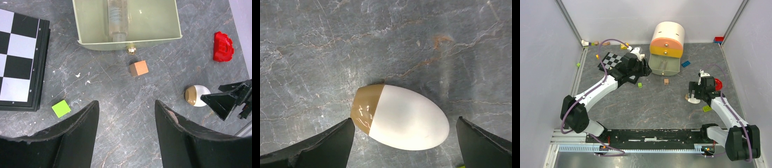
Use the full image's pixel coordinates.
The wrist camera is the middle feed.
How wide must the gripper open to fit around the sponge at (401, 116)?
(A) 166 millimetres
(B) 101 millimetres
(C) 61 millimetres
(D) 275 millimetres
(C) 61 millimetres
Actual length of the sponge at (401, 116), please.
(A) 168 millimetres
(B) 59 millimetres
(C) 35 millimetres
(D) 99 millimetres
(D) 99 millimetres
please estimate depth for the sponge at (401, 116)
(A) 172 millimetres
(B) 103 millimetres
(A) 172 millimetres
